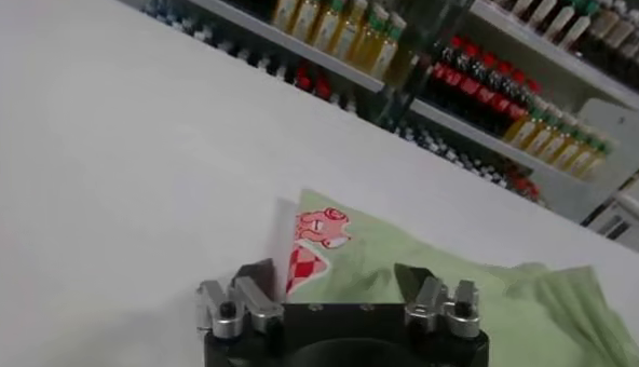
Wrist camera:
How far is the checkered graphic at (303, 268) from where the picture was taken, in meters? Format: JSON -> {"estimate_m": 0.246}
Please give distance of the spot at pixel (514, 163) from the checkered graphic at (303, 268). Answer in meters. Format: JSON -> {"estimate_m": 1.667}
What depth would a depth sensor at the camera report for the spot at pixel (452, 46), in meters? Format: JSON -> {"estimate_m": 1.216}
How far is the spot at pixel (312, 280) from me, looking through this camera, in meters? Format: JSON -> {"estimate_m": 0.242}
